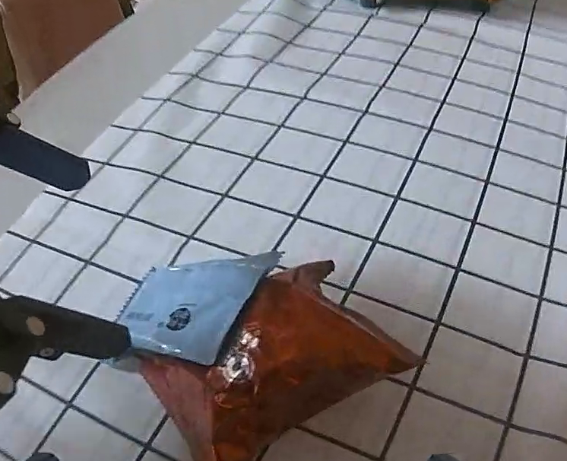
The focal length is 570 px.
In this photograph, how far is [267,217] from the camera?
0.328 metres

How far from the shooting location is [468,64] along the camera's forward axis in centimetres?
44.2

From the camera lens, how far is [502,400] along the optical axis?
0.777 feet

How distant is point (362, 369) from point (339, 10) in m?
0.412

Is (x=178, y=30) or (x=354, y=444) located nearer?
(x=354, y=444)

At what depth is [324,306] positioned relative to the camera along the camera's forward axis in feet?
0.723

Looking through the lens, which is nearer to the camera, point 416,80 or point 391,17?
point 416,80

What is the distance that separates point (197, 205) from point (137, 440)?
5.94 inches

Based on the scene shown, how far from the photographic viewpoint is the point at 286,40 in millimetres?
479

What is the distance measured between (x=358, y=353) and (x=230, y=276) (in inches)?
2.66

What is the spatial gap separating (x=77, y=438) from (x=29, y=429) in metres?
0.028

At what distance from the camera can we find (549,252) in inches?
11.70

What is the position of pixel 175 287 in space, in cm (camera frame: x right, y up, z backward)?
(-5.0, -2.6, -25.7)

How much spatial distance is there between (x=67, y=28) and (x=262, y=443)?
24.06 inches

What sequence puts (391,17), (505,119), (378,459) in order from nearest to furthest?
(378,459)
(505,119)
(391,17)

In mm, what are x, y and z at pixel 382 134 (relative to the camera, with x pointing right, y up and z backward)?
(67, 66, -378)

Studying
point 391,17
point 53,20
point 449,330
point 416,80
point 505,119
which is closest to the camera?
point 449,330

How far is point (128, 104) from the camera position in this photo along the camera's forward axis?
0.433 meters

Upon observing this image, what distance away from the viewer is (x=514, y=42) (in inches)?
18.46

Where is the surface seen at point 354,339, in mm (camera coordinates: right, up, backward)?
(27, -40, -210)

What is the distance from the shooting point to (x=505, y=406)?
23.4cm

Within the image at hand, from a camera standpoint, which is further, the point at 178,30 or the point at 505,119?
the point at 178,30

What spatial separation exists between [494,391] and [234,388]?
0.403 feet
